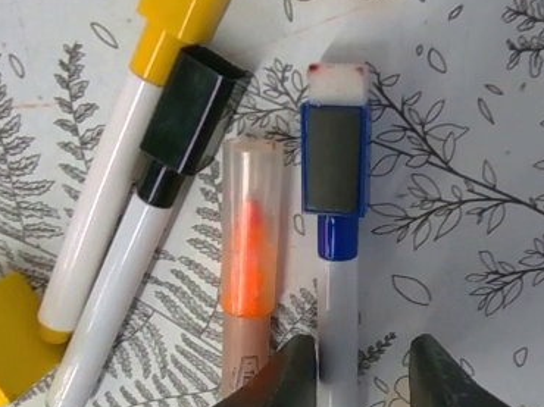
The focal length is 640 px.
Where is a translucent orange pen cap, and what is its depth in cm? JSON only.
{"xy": [252, 155], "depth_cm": 12.7}
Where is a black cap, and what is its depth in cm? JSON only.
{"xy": [205, 88], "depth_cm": 12.5}
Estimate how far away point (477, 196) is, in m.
0.137
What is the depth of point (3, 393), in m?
0.143
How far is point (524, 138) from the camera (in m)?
0.131
